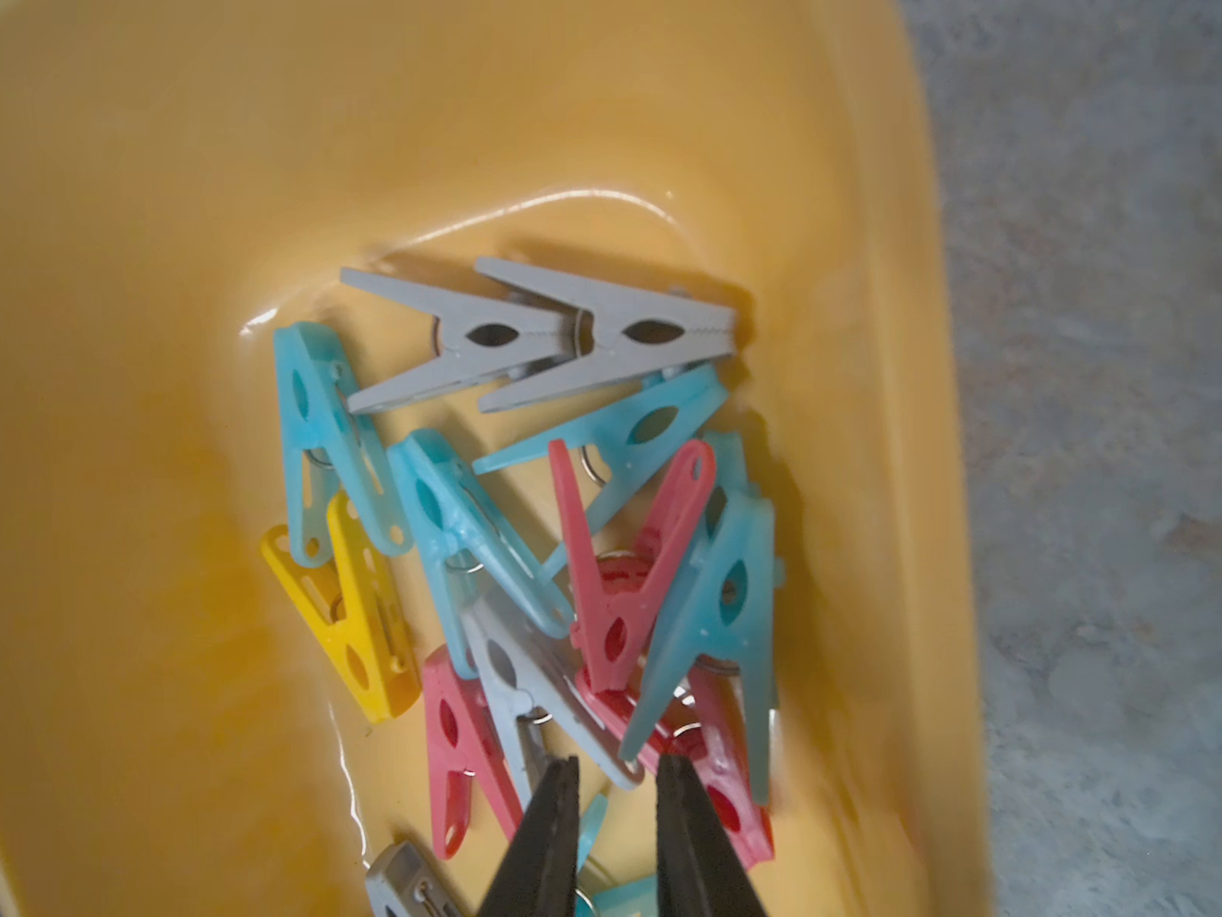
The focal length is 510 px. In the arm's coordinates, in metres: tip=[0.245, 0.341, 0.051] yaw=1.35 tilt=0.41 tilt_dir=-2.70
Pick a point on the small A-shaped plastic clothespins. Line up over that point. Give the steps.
Small A-shaped plastic clothespins: at (620, 586)
Where the gripper would land: (630, 751)
Offset right in the image ≈ -0.004 m
Offset up in the image ≈ 0.029 m
Image right, in the arm's axes = (cos(yaw), sin(yaw)) = (cos(1.35), sin(1.35)) = (0.219, 0.976)
Image up, in the arm's axes = (-sin(yaw), cos(yaw)) = (-0.976, 0.219)
Move = offset right × image right + offset up × image up = -0.004 × (0.219, 0.976) + 0.029 × (-0.976, 0.219) = (-0.029, 0.002) m
New position = tip + move = (0.245, 0.341) + (-0.029, 0.002) = (0.216, 0.343) m
Length of the move = √((-0.029)² + 0.002²) = 0.029 m
Lined up to begin with (within 0.02 m)? 0.029 ≥ 0.02, so no
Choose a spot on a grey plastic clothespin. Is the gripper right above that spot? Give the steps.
Grey plastic clothespin: at (534, 700)
Where the gripper would land: (630, 751)
Offset right in the image ≈ -0.026 m
Offset up in the image ≈ 0.000 m
Image right, in the arm's axes = (cos(yaw), sin(yaw)) = (cos(1.35), sin(1.35)) = (0.219, 0.976)
Image up, in the arm's axes = (-sin(yaw), cos(yaw)) = (-0.976, 0.219)
Move = offset right × image right + offset up × image up = -0.026 × (0.219, 0.976) + 0.000 × (-0.976, 0.219) = (-0.006, -0.025) m
New position = tip + move = (0.245, 0.341) + (-0.006, -0.025) = (0.239, 0.316) m
Length of the move = √((-0.006)² + (-0.025)²) = 0.026 m
Lined up (within 0.02 m)? 0.026 ≥ 0.02, so no
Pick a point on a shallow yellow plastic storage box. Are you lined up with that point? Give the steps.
Shallow yellow plastic storage box: at (143, 316)
Where the gripper would land: (630, 751)
Offset right in the image ≈ -0.111 m
Offset up in the image ≈ 0.081 m
Image right, in the arm's axes = (cos(yaw), sin(yaw)) = (cos(1.35), sin(1.35)) = (0.219, 0.976)
Image up, in the arm's axes = (-sin(yaw), cos(yaw)) = (-0.976, 0.219)
Move = offset right × image right + offset up × image up = -0.111 × (0.219, 0.976) + 0.081 × (-0.976, 0.219) = (-0.103, -0.091) m
New position = tip + move = (0.245, 0.341) + (-0.103, -0.091) = (0.142, 0.250) m
Length of the move = √((-0.103)² + (-0.091)²) = 0.137 m
Lined up (within 0.02 m)? 0.137 ≥ 0.02, so no
